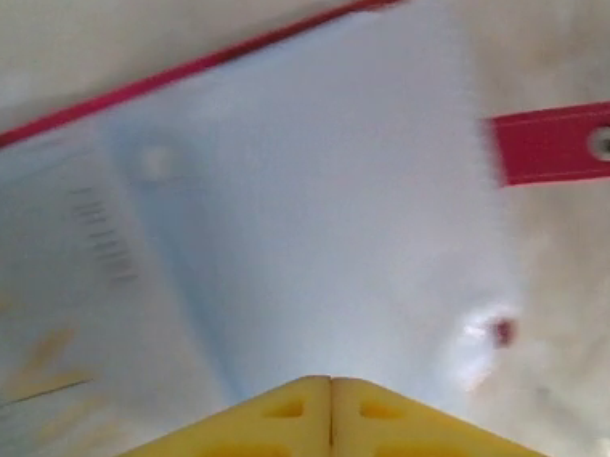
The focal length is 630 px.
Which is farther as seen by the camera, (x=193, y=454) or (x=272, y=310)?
(x=272, y=310)

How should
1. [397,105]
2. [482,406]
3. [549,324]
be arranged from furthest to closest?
[549,324]
[482,406]
[397,105]

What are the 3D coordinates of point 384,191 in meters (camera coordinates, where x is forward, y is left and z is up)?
(0.160, -0.020, 0.010)

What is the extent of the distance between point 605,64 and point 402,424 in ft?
0.663

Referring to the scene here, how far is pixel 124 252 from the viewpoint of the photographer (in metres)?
0.120

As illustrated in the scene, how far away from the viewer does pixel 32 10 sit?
109 mm

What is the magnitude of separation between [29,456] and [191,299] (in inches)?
1.52

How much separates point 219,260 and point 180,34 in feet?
0.153

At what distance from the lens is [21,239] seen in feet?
0.359

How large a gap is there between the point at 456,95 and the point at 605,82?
8.9 centimetres

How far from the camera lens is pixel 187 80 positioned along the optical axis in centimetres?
12.7

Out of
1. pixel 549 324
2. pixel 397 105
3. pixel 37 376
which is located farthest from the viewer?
pixel 549 324

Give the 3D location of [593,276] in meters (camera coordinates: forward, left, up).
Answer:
(0.224, -0.103, -0.017)

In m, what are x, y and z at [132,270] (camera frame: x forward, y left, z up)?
(0.121, 0.033, -0.008)

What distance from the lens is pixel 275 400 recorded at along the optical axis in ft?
0.278

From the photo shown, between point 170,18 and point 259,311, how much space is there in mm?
64

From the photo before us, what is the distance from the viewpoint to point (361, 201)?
0.156m

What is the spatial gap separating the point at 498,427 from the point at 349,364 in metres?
0.067

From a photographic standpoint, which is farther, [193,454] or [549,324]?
[549,324]

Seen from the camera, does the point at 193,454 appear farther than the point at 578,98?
No

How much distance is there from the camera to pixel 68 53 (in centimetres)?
11.3

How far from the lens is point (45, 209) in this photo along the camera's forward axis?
0.112 metres

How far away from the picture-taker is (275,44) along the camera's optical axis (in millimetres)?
140
